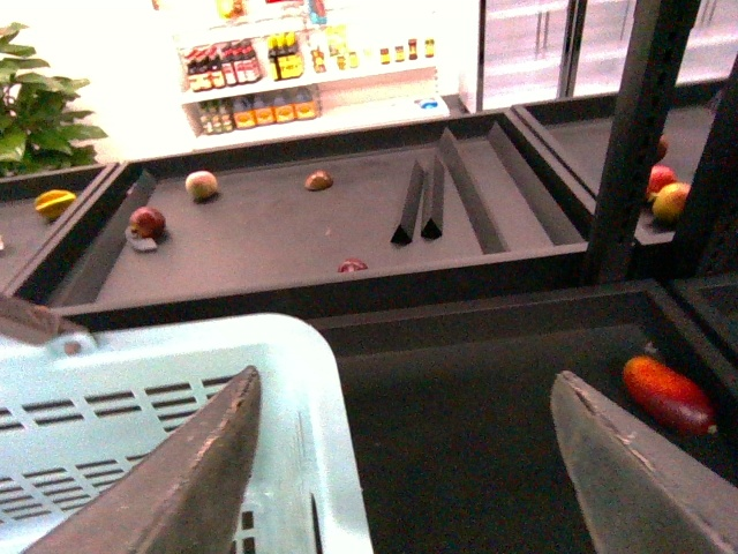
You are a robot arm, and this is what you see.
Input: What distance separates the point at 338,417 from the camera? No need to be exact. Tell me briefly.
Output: 8 in, roughly.
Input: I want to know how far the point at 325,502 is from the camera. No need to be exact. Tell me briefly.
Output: Looks like 8 in.
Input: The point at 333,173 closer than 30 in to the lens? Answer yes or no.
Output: No.
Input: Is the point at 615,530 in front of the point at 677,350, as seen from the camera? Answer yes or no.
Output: Yes.
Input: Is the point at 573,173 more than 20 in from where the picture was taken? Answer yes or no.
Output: Yes.
